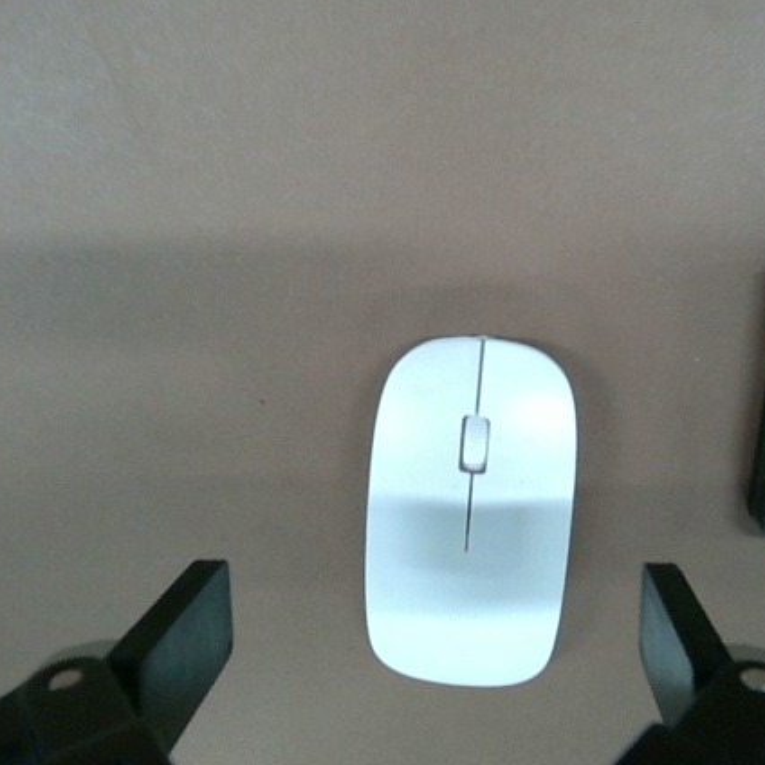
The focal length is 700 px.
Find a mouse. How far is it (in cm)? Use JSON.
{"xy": [477, 430], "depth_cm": 18.8}
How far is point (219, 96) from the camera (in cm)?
19.1
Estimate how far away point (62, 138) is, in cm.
19.5
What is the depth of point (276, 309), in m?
0.203
